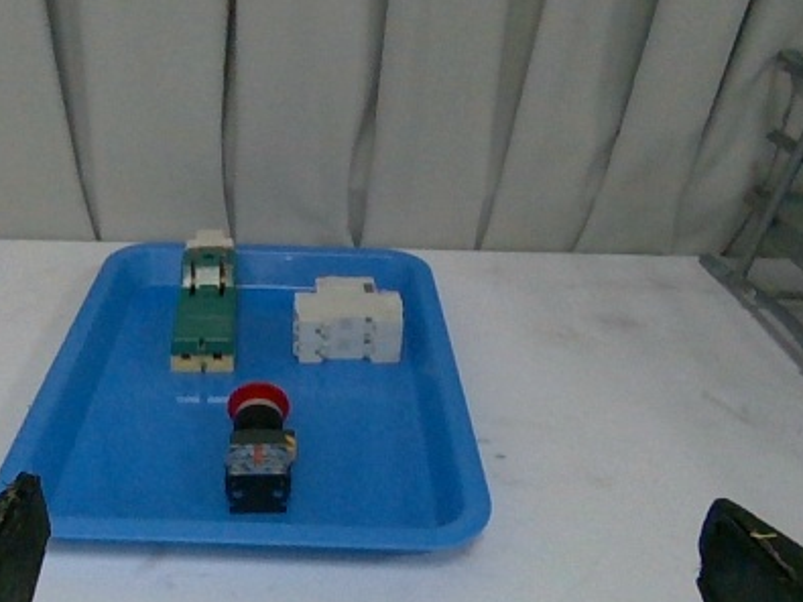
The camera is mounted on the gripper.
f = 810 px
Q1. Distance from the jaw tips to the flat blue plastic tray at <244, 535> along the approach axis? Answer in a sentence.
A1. The approach depth from the fingertips to the flat blue plastic tray at <244, 535> is about 225 millimetres.

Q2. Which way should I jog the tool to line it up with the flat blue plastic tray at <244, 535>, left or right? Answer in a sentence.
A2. For alignment with the flat blue plastic tray at <244, 535>, the direction of travel is left.

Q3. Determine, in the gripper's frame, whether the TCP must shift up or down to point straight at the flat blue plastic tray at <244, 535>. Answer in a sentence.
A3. For pointing at the flat blue plastic tray at <244, 535>, the required vertical shift in gripper coordinates is down.

